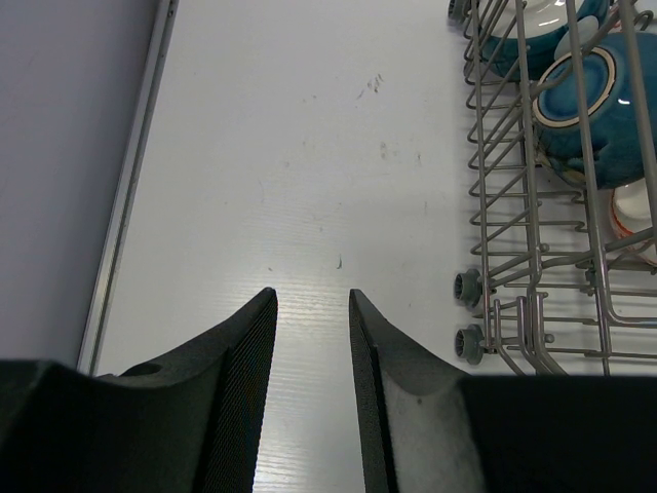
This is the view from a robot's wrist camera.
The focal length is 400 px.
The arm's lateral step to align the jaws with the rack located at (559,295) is 9.0 inches right.
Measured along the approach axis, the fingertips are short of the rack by 5.2 inches.
